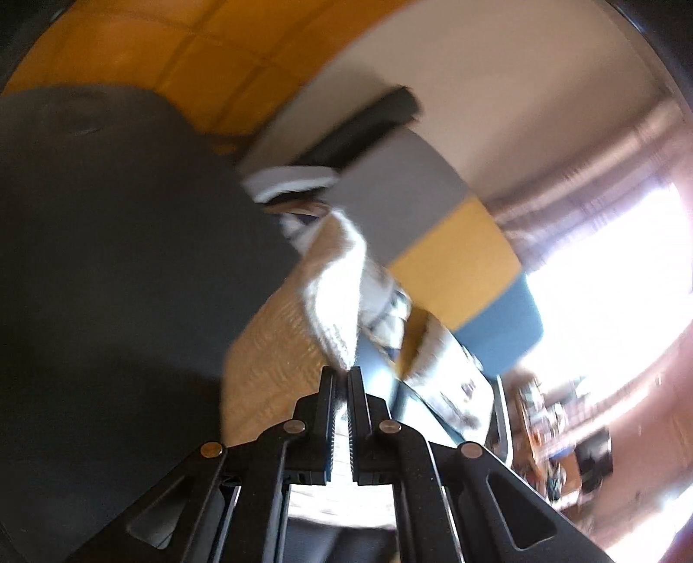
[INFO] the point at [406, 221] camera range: 883 millimetres
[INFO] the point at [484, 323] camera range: 951 millimetres
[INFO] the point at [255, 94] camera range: 809 millimetres
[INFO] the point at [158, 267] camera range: 221 millimetres
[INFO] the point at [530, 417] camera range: 1130 millimetres
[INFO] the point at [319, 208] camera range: 760 millimetres
